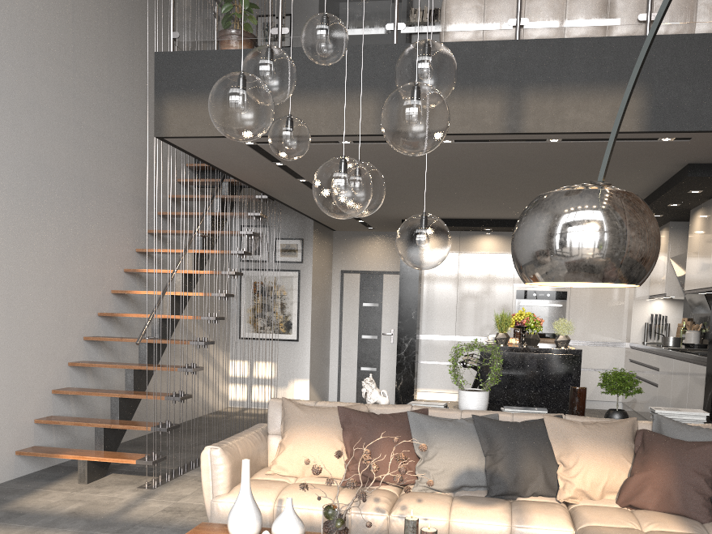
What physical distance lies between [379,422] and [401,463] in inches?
62.5

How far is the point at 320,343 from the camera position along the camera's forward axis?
10.4m

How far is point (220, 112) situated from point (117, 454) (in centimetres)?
384

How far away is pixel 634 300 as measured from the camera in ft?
29.2

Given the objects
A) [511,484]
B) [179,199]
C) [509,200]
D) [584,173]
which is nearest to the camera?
[511,484]

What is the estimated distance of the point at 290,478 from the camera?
4.23 metres

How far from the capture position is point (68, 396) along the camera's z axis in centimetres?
626

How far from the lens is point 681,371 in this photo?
6.31 meters

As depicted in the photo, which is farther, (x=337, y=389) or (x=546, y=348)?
(x=337, y=389)

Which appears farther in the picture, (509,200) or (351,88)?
(509,200)

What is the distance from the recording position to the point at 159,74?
5.48m

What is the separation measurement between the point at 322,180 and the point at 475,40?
2.83 m

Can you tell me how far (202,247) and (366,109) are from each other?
314 cm

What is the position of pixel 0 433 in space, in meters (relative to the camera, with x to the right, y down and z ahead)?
(-2.75, 1.28, 5.38)

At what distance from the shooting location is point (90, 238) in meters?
6.71

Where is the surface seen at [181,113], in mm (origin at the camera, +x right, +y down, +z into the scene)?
(-1271, -1097, 5435)

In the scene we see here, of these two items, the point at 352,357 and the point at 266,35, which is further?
the point at 352,357

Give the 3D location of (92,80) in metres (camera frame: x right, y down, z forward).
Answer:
(-2.39, -1.66, 6.85)

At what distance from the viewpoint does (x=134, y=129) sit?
24.8 ft

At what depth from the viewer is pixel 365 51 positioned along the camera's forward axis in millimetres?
5190

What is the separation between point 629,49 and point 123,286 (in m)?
5.03

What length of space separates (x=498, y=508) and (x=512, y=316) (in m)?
3.43

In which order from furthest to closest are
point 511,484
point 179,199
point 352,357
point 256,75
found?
point 352,357 > point 179,199 > point 511,484 > point 256,75
